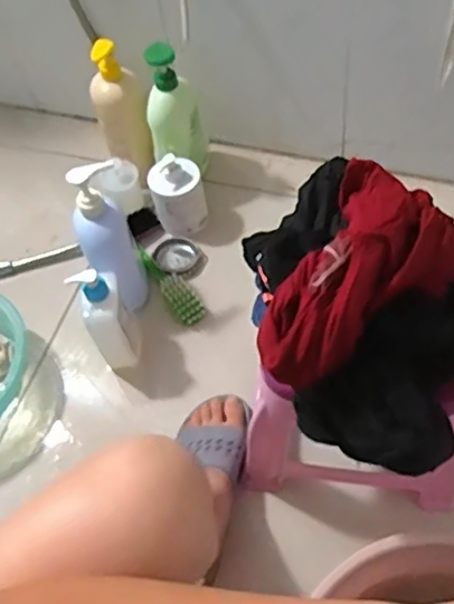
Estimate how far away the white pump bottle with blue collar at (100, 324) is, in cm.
91.4
